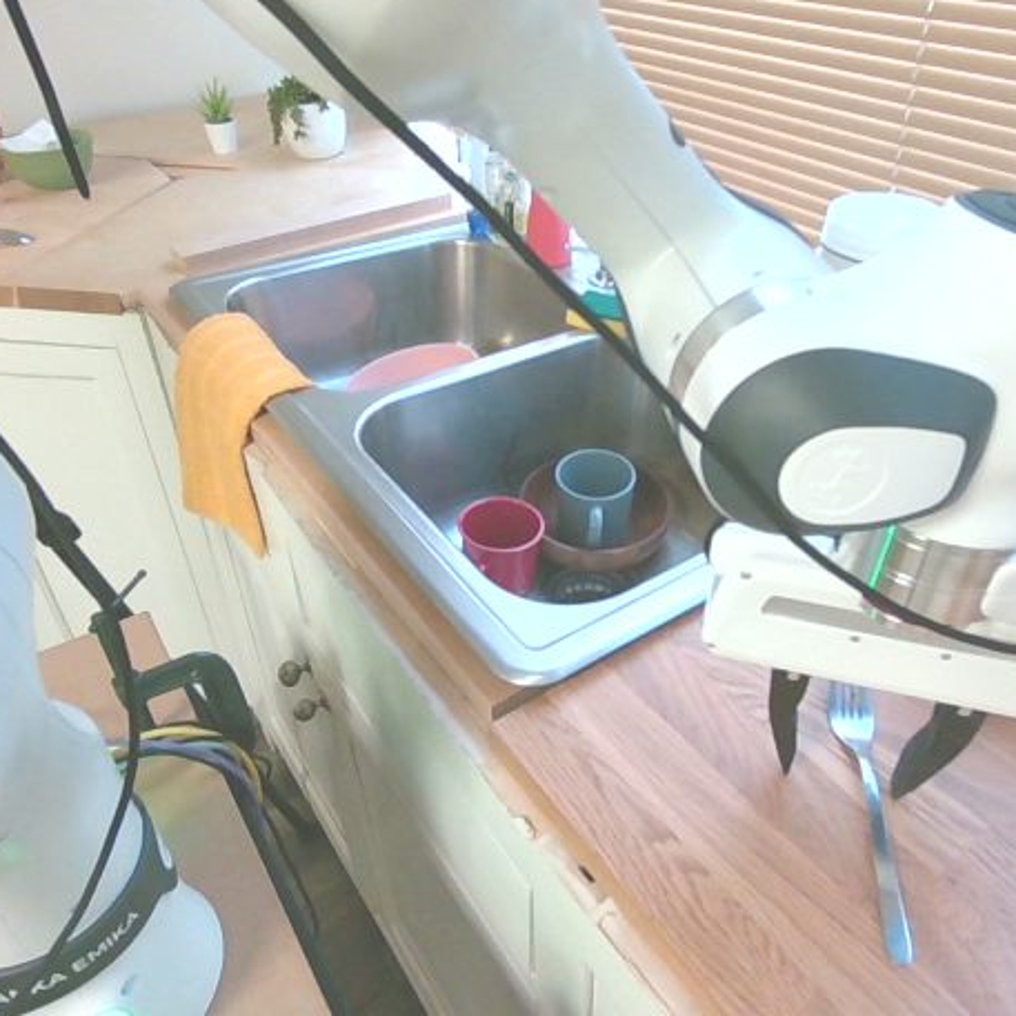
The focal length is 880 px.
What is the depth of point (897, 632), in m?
0.442
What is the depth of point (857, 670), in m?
0.460
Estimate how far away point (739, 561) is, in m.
0.442
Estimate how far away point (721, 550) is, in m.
0.458
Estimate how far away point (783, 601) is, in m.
0.451
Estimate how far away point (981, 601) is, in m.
0.386
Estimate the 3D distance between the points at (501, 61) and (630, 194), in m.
0.137
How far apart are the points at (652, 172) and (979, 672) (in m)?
0.293
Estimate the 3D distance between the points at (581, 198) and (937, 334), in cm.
15.3
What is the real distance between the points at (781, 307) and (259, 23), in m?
0.201
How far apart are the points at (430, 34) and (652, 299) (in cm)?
19.5
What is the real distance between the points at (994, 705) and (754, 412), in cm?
24.9
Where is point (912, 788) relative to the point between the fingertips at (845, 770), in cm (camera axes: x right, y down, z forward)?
3.1, 0.3, -2.2
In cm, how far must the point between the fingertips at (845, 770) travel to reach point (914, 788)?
4.0
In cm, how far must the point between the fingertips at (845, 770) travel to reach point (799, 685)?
8.7
